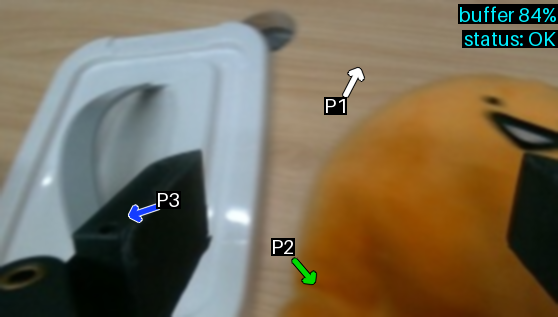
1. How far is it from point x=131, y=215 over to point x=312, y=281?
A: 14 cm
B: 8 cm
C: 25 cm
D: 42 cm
B: 8 cm
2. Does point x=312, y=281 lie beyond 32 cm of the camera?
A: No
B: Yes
A: No
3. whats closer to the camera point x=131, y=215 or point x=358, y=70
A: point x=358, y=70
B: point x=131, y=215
B: point x=131, y=215
